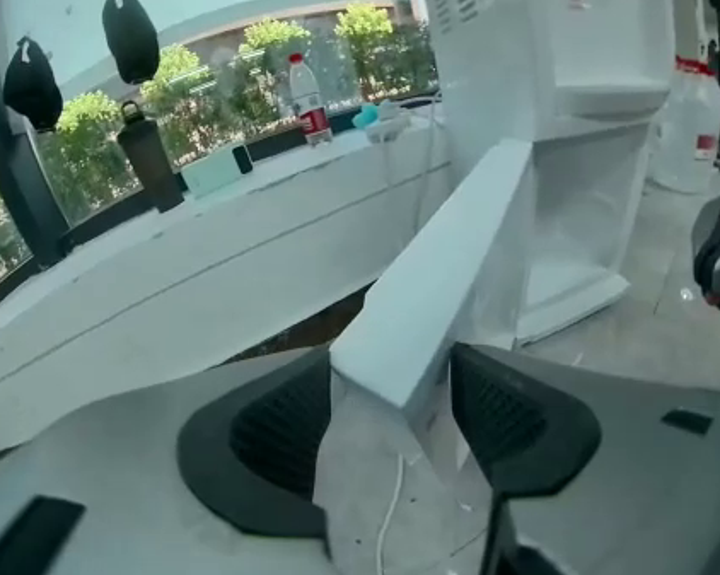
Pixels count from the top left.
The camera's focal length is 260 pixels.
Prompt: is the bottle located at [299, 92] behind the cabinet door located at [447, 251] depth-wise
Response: Yes

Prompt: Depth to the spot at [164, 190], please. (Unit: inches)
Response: 17.9 in.

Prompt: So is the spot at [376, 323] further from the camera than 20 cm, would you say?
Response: No

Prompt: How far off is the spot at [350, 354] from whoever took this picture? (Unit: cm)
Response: Around 10.4 cm.

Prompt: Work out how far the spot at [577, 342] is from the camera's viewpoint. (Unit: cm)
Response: 40.7 cm or so.

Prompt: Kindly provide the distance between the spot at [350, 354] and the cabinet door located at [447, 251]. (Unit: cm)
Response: Somewhere around 6.3 cm.

